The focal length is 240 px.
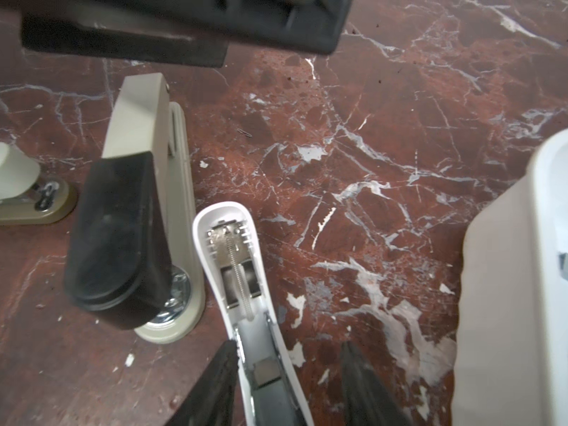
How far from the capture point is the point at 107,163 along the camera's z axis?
0.10 meters

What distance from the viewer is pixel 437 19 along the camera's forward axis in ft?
0.87

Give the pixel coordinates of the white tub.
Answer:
(499, 295)

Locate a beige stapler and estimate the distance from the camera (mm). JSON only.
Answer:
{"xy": [138, 121], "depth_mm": 130}

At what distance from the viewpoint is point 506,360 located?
0.09 m

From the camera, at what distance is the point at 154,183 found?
0.10m

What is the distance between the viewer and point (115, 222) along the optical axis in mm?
89

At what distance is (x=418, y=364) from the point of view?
124 millimetres

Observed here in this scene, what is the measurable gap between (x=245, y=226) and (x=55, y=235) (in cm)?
12.4

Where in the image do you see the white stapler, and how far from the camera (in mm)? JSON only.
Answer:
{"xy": [234, 258], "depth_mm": 115}

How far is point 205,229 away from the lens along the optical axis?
0.361 ft

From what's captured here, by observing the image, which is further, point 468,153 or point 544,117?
point 544,117

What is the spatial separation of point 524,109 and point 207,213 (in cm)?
28.1

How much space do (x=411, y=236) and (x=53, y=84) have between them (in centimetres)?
29.4

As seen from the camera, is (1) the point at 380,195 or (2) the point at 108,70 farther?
(2) the point at 108,70

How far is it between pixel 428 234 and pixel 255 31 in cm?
15.4

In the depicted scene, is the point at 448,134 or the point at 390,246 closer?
the point at 390,246

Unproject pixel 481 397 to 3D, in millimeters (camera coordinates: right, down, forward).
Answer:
(81, 71, 97)

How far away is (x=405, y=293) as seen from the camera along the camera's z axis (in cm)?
13.9

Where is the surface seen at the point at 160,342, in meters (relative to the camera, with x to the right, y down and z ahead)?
(-0.062, 0.061, 0.121)
